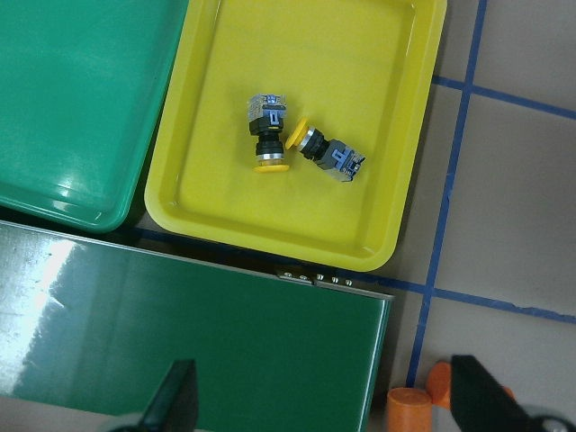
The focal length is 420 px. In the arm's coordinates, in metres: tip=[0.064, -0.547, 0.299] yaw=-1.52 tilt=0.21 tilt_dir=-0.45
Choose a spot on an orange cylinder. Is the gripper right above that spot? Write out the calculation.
Orange cylinder: pixel (409, 405)
Where the gripper would land: (279, 295)
Error right in the picture ≈ 0.135 m
Error up in the picture ≈ -0.121 m
Picture right, in the arm's axes = (cos(yaw), sin(yaw)) = (cos(-1.52), sin(-1.52)) = (0.051, -0.999)
Picture up, in the arm's axes = (-sin(yaw), cos(yaw)) = (0.999, 0.051)
Move = error right × picture right + error up × picture up = 0.135 × (0.051, -0.999) + (-0.121) × (0.999, 0.051) = (-0.114, -0.141) m
Target = tip + move = (0.064, -0.547) + (-0.114, -0.141) = (-0.050, -0.688) m
Length of the move = √((-0.114)² + (-0.141)²) = 0.181 m
Lined up (within 0.02 m)? 0.181 ≥ 0.02, so no
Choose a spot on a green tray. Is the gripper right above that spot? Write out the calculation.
Green tray: pixel (86, 63)
Where the gripper would land: (279, 295)
Error right in the picture ≈ -0.196 m
Error up in the picture ≈ 0.243 m
Picture right, in the arm's axes = (cos(yaw), sin(yaw)) = (cos(-1.52), sin(-1.52)) = (0.051, -0.999)
Picture up, in the arm's axes = (-sin(yaw), cos(yaw)) = (0.999, 0.051)
Move = error right × picture right + error up × picture up = -0.196 × (0.051, -0.999) + 0.243 × (0.999, 0.051) = (0.233, 0.208) m
Target = tip + move = (0.064, -0.547) + (0.233, 0.208) = (0.297, -0.339) m
Length of the move = √(0.233² + 0.208²) = 0.312 m
Lined up (within 0.02 m)? 0.312 ≥ 0.02, so no
